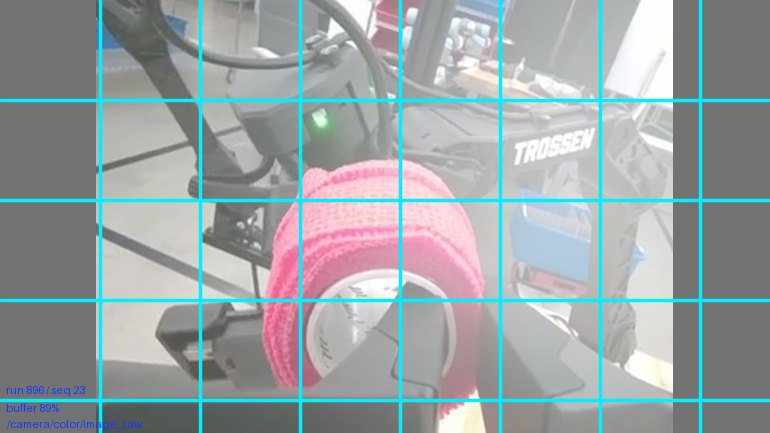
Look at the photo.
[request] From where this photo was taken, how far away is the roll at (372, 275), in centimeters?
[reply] Around 9 cm
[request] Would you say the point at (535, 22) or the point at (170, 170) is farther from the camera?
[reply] The point at (535, 22)
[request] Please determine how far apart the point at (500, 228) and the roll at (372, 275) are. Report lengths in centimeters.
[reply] Around 297 cm
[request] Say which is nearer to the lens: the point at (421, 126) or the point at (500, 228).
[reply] The point at (421, 126)
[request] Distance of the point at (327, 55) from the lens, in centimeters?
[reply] Around 26 cm
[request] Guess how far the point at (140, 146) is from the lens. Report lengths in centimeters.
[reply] Around 301 cm
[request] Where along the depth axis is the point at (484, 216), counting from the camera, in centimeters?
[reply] Around 303 cm
